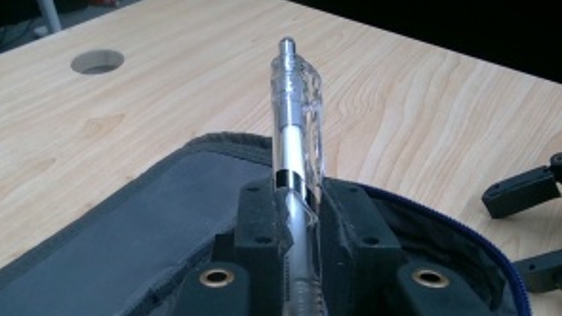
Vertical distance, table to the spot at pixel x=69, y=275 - 20 mm
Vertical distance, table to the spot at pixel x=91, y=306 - 29 mm
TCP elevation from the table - 113 mm
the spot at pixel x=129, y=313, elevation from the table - 36 mm
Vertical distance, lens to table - 198 mm
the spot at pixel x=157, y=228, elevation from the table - 27 mm
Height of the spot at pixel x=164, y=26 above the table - 0 mm
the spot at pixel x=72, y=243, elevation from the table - 16 mm
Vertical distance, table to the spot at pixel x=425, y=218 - 40 mm
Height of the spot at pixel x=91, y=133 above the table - 0 mm
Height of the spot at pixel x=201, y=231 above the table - 35 mm
